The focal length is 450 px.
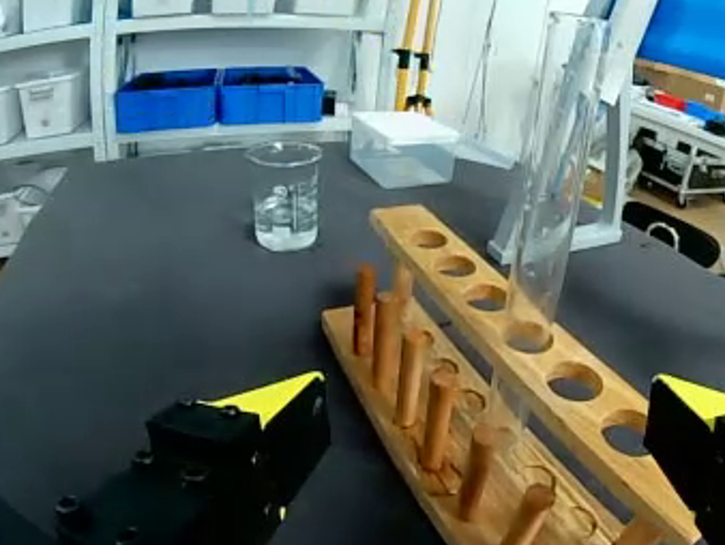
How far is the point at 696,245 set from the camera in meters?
0.911

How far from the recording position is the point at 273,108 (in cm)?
163.0

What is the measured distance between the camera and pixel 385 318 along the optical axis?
0.219m

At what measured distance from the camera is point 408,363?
197mm

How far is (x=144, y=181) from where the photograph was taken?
540mm

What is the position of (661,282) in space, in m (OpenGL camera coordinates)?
(0.281, -0.015, -0.364)

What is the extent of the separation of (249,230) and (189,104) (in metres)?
1.348

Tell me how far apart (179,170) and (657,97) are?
2138mm

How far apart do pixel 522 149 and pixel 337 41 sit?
1459 millimetres

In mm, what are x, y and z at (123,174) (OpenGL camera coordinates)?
(-339, 118, -554)

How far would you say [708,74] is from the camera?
213 mm

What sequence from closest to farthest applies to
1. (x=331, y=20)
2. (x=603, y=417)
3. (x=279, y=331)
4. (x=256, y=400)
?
(x=256, y=400)
(x=603, y=417)
(x=279, y=331)
(x=331, y=20)

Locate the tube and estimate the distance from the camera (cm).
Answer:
[558, 161], 13.1 cm

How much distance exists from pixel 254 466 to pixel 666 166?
338.7 centimetres

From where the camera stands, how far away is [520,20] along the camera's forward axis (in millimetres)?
2335

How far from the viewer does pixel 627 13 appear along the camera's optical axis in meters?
0.242

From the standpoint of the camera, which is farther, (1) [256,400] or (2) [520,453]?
(2) [520,453]

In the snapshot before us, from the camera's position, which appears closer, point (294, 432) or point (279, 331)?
point (294, 432)
